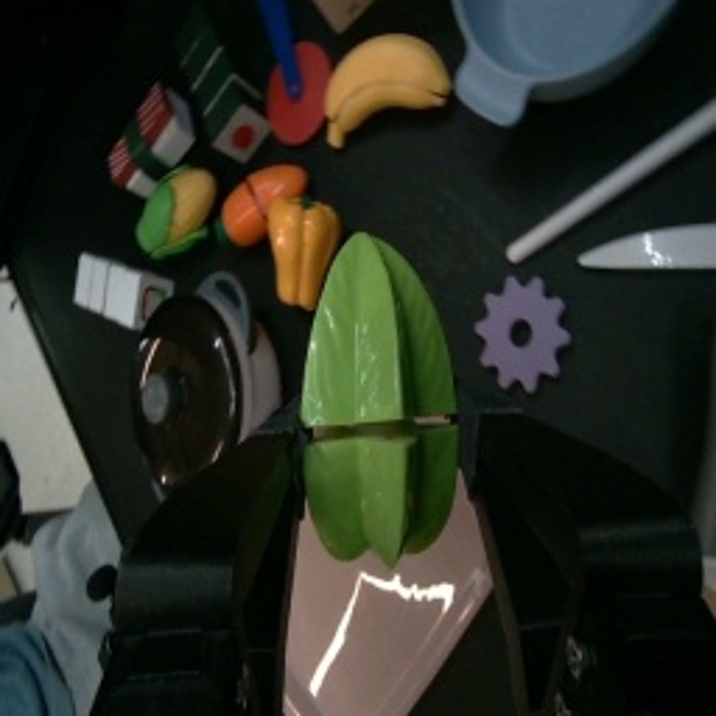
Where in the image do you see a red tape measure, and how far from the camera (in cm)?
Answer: I can't tell, because I don't see any red tape measure.
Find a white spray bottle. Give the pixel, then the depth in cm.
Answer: I can't find the white spray bottle in this picture.
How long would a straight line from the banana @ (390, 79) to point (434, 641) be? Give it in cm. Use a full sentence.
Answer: The distance from the banana @ (390, 79) to point (434, 641) is 28.3 centimeters.
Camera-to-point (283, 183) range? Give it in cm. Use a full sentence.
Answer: Point (283, 183) has a depth from the camera of 33.0 centimeters.
